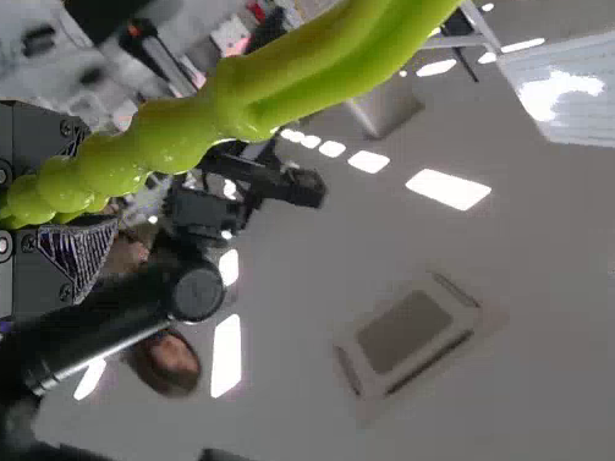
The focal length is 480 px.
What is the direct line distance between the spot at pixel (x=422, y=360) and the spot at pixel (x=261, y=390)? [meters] Around 1.22 m.
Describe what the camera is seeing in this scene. The camera is tilted up toward a pale ceiling with bright lights and a square vent-like unit. A shiny, bumpy lime-green object crosses the upper left, with dark equipment behind it. People's faces are partly visible in the background at the left.
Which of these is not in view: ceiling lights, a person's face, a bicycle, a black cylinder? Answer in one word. Bicycle
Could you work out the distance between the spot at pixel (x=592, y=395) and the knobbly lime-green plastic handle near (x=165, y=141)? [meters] My estimate is 2.28 m.
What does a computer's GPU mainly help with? Graphics and parallel calculations
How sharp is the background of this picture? Rather blurry
